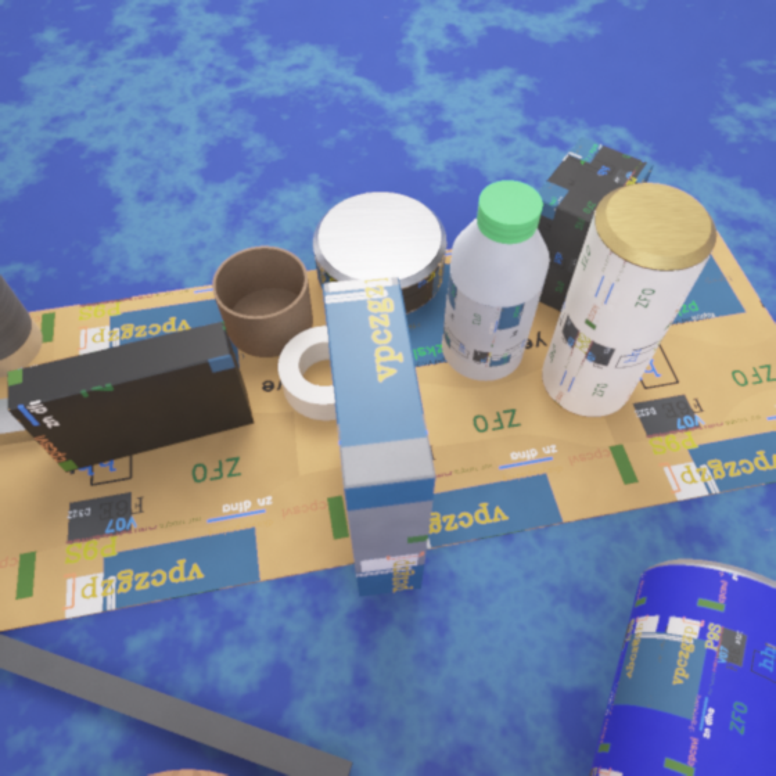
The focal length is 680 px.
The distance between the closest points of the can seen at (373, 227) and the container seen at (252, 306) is 1.2 centimeters.
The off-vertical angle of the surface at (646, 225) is 90°.
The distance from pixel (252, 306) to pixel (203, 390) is 10.1 centimeters.
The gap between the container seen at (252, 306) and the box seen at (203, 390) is 2.5 centimeters.
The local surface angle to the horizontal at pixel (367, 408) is 0°.
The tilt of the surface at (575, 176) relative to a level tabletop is 0°.
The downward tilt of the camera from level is 58°.
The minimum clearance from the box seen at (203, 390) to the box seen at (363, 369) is 5.2 centimeters.
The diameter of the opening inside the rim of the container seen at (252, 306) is 5.3 centimeters.
